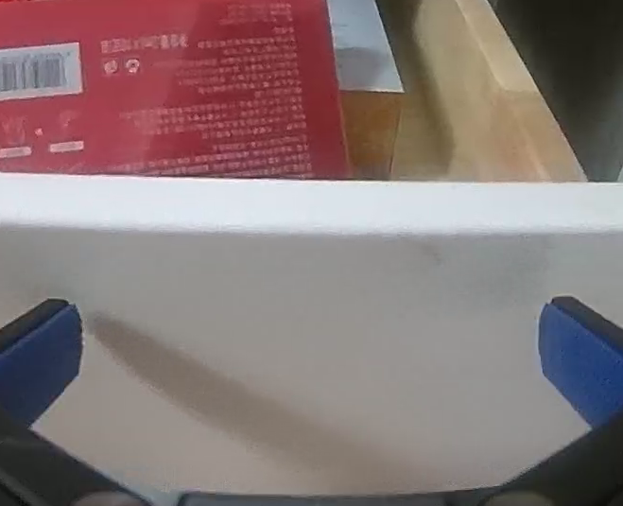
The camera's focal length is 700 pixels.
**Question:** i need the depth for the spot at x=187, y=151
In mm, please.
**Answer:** Roughly 209 millimeters.

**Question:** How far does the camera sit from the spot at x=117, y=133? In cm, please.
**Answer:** Somewhere near 20.3 centimeters.

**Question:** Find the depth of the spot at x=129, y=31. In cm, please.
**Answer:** It's roughly 20.3 centimeters from the lens.

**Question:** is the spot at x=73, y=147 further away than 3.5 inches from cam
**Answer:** Yes

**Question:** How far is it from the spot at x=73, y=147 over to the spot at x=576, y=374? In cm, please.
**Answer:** Around 15.3 centimeters.

